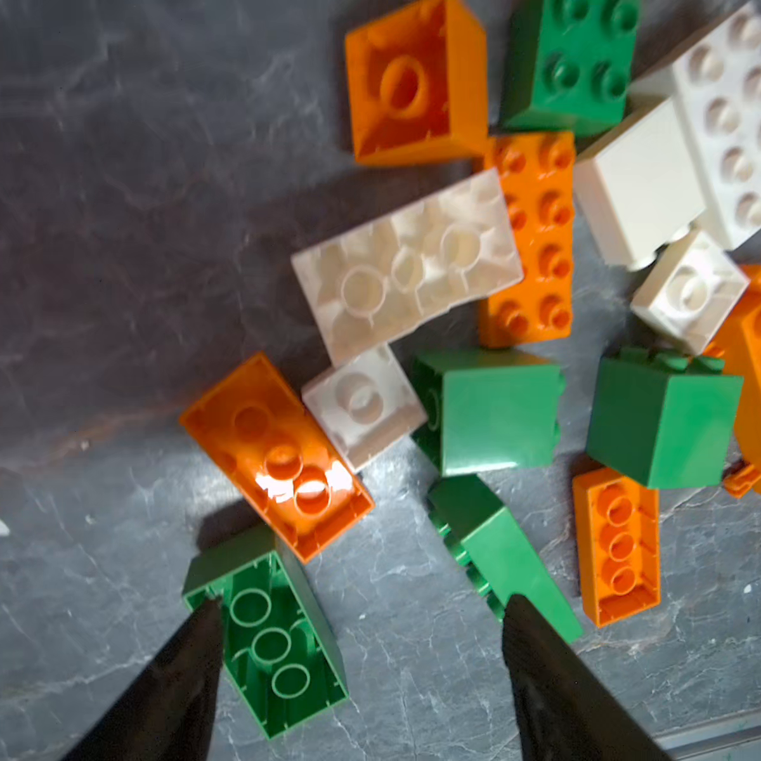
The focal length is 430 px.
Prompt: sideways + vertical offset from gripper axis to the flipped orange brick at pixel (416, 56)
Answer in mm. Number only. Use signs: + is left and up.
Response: [-14, 108]

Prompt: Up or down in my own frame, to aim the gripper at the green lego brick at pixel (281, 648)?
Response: down

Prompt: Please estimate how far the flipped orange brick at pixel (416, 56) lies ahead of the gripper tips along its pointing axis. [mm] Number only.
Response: 77

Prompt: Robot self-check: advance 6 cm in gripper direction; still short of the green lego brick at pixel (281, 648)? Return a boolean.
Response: false

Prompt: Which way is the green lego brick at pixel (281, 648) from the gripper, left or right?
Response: left

